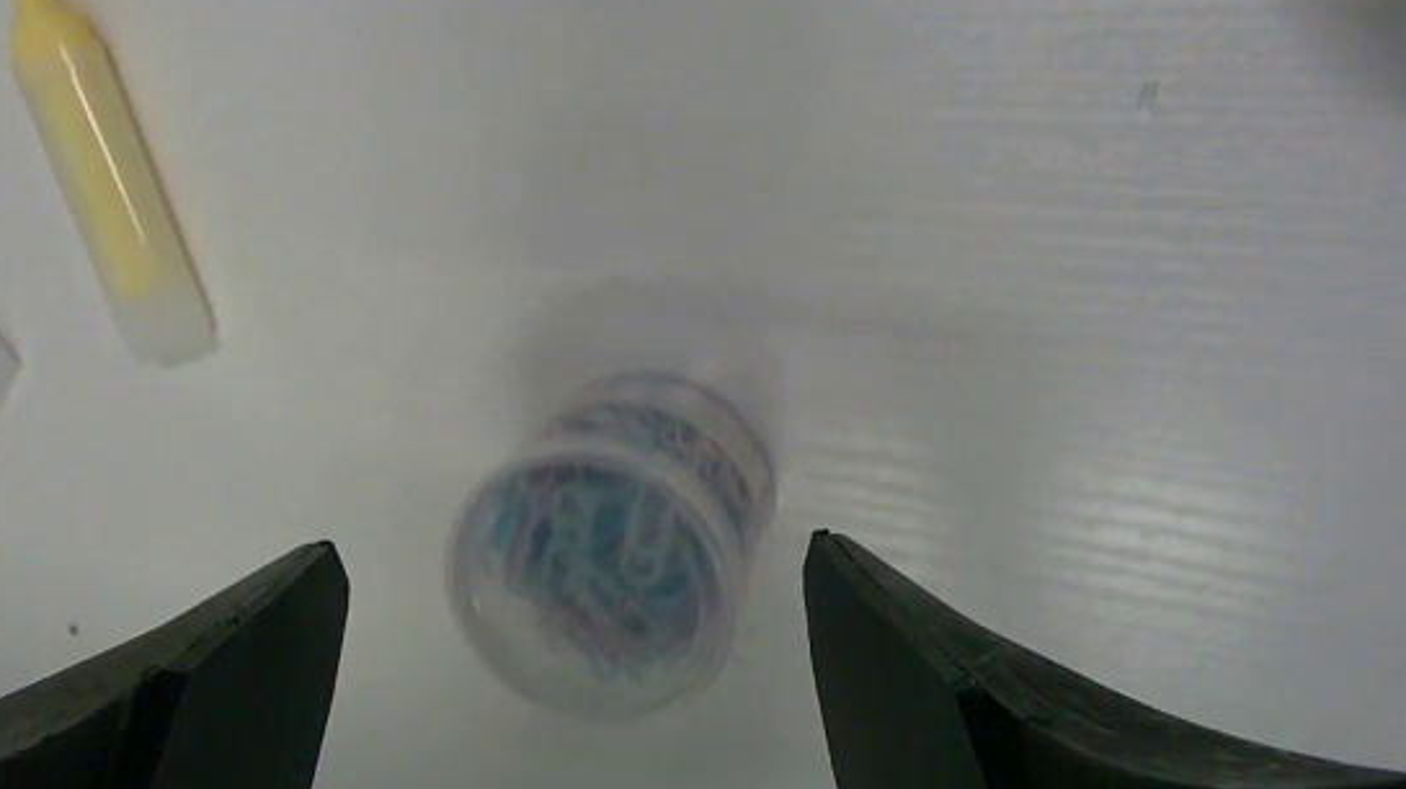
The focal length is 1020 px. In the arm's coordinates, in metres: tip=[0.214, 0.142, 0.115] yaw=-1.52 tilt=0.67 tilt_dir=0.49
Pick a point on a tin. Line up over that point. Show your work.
Tin: pixel (610, 540)
Where the gripper would land: (679, 442)
Gap right in the image ≈ -0.011 m
Gap up in the image ≈ -0.017 m
Image right, in the arm's axes = (cos(yaw), sin(yaw)) = (cos(-1.52), sin(-1.52)) = (0.051, -0.999)
Image up, in the arm's axes = (-sin(yaw), cos(yaw)) = (0.999, 0.051)
Move = gap right * image right + gap up * image up = -0.011 * (0.051, -0.999) + (-0.017) * (0.999, 0.051) = (-0.018, 0.010) m
Goal = tip + move = (0.214, 0.142) + (-0.018, 0.010) = (0.196, 0.152) m
Distance to move = sqrt((-0.018)^2 + 0.010^2) = 0.021 m
Lined up before moving (within 0.02 m)? 0.021 >= 0.02, so no
